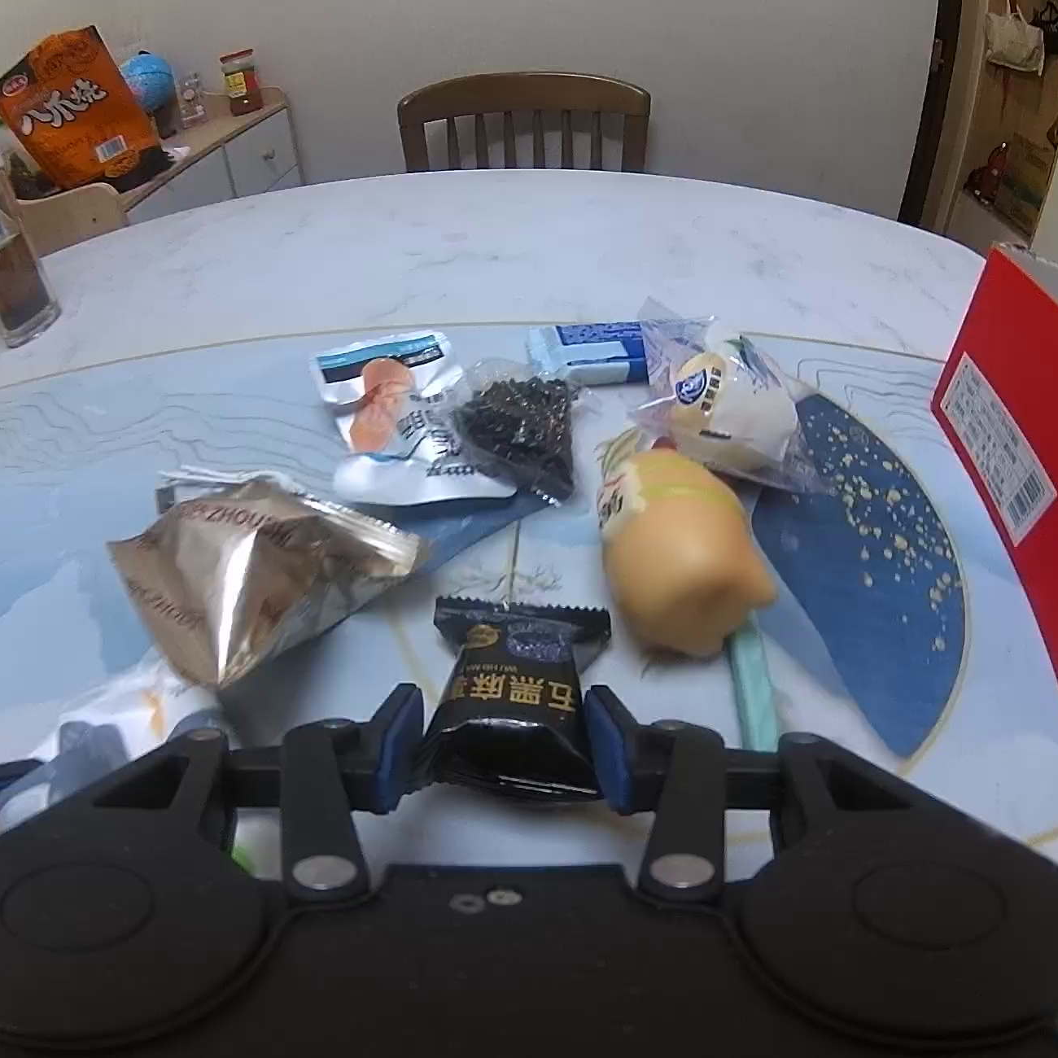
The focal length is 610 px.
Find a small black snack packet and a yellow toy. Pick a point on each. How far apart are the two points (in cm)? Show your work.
Small black snack packet: at (516, 692), depth ≈ 12.9 cm
Yellow toy: at (675, 554), depth ≈ 16.0 cm
Offset across the image ≈ 5.3 cm
Depth offset = 16.0 - 12.9 = 3.1 cm
Total distance = sqrt(offset across the image^2 + depth offset^2) = sqrt(5.3^2 + 3.1^2) = 6.1 cm
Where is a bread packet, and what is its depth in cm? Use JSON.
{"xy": [723, 408], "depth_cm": 20.8}
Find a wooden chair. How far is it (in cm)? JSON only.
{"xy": [523, 93], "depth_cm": 81.9}
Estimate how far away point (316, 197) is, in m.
0.480
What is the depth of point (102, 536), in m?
0.232
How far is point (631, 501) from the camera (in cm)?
17.5
